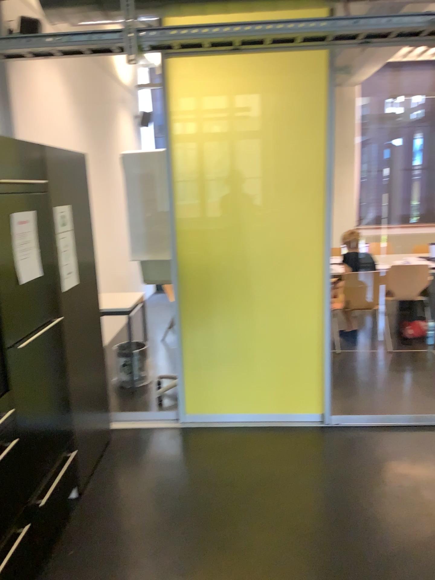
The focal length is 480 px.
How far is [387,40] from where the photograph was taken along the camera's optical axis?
92.4 inches

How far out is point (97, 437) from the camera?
121 inches

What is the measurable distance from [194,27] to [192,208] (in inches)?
45.3

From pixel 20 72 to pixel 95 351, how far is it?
2.08m

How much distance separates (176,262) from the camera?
3.23m

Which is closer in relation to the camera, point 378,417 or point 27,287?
point 27,287

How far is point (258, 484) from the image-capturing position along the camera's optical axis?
2705mm

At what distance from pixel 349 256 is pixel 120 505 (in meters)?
3.08

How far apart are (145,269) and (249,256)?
40.7 inches

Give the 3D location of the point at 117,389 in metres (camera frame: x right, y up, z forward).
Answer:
(-0.83, -0.89, 4.06)

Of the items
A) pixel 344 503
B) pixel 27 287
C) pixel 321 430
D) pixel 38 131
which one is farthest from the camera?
pixel 38 131

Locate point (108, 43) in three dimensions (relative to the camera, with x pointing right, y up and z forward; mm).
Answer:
(-519, 1159, 2318)

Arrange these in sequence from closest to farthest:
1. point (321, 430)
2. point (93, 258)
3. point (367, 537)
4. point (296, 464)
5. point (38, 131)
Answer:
point (367, 537) → point (296, 464) → point (93, 258) → point (321, 430) → point (38, 131)

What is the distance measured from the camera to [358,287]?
4664 millimetres

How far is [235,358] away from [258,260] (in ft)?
2.31

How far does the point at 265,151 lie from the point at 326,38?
0.89 m

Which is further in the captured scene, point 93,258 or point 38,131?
point 38,131

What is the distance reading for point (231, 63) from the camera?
2.98m

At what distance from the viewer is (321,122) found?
2998 mm

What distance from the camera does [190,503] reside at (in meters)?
2.56

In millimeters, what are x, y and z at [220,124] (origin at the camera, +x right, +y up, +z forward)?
(20, 1011, 3061)

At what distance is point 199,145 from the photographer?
10.2 ft

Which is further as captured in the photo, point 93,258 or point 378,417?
point 378,417
